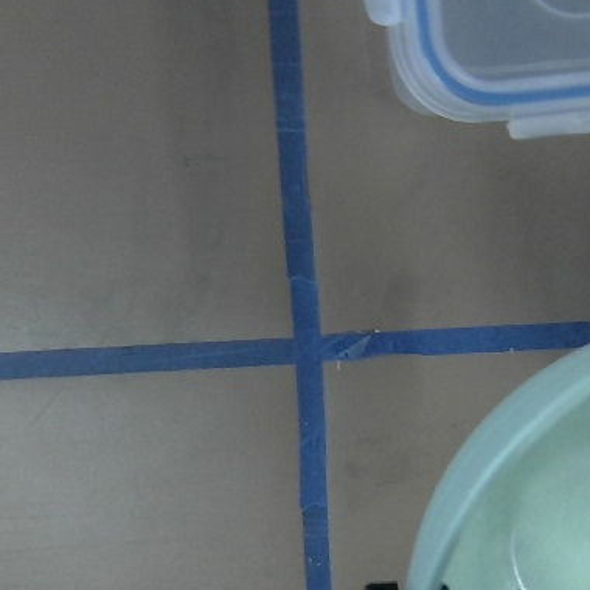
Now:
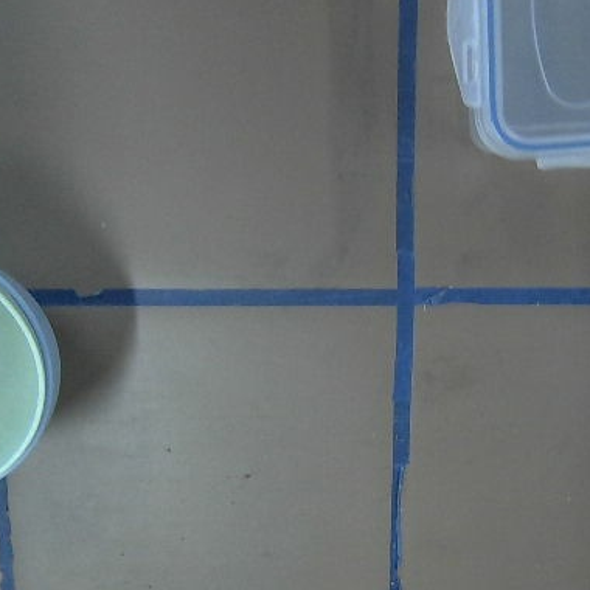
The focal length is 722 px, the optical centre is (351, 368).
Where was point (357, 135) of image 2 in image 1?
[210, 94]
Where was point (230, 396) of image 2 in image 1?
[43, 516]
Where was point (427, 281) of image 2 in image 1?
[340, 324]
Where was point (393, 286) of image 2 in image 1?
[287, 334]
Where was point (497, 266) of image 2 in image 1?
[447, 294]
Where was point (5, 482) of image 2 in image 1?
out of view
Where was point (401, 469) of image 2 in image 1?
out of view
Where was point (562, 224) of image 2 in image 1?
[545, 224]
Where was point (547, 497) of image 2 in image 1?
out of view
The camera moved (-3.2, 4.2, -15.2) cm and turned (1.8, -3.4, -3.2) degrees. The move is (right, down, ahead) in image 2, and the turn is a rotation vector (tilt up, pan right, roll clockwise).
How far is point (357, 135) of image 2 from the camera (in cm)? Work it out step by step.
Same point in image 1: (210, 94)
Lens distortion: small
Without the rotation = (210, 94) rotated by (-1.8, 3.4, 3.2) degrees = (270, 116)
Shift in x = 270 - 357 = -87 px
Pixels from centre = 270 - 351 = -81 px
Depth = (focal length × move right - pixels from centre × move ahead) / shift = (722 × (-3.2) - (-81) × (-15.2)) / (-87) = (-2310.4 - 1231.2) / (-87) = -3541.6 / (-87) = 40.7 cm
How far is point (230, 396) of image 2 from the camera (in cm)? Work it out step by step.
Same point in image 1: (43, 516)
Lens distortion: small
Without the rotation = (43, 516) rotated by (-1.8, 3.4, 3.2) degrees = (82, 520)
Shift in x = 82 - 230 = -148 px
Pixels from centre = 82 - 351 = -269 px
Depth = (focal length × move right - pixels from centre × move ahead) / shift = (722 × (-3.2) - (-269) × (-15.2)) / (-148) = (-2310.4 - 4088.8) / (-148) = -6399.2 / (-148) = 43.2 cm
